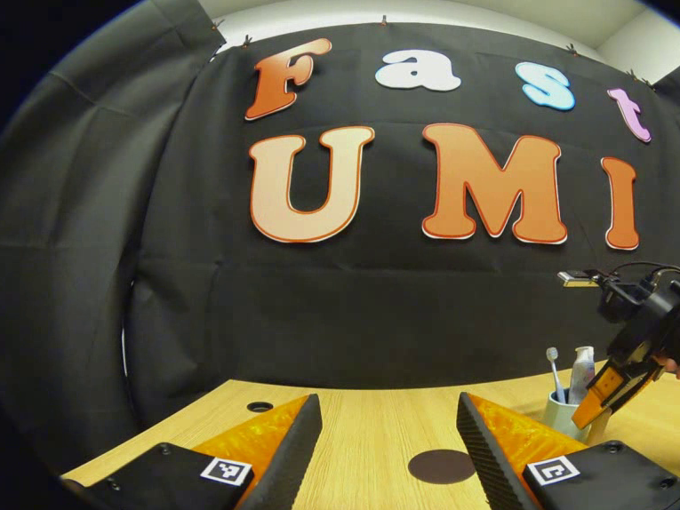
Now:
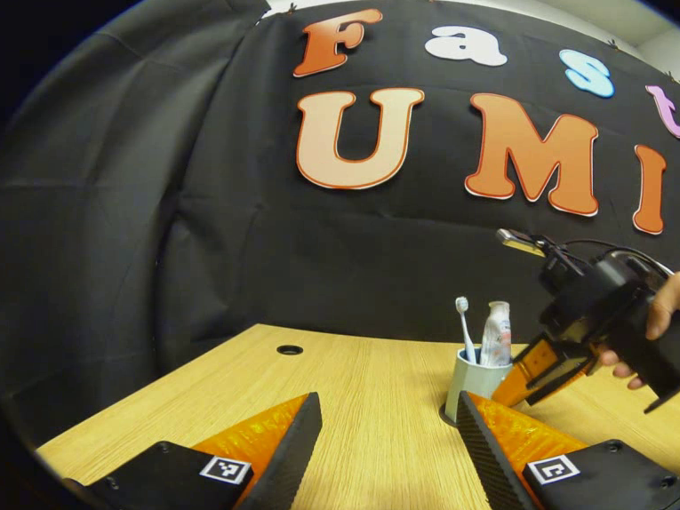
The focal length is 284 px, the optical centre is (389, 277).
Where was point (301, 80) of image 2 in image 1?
[253, 124]
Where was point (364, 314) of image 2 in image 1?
[333, 368]
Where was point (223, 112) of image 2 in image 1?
[177, 165]
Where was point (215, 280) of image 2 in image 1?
[183, 339]
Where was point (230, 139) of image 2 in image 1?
[185, 193]
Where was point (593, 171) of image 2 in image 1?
[558, 194]
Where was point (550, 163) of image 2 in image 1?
[512, 193]
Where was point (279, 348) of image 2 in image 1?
[249, 405]
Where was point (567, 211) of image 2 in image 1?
[534, 242]
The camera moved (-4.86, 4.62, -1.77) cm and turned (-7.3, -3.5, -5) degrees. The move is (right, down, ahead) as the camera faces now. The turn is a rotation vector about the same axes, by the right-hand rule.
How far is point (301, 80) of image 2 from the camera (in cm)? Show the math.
In image 1: (253, 124)
Lens distortion: too large to triangulate
Estimated depth ≈ 57.3 cm
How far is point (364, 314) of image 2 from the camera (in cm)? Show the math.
In image 1: (333, 368)
Lens distortion: too large to triangulate
Estimated depth ≈ 65.6 cm
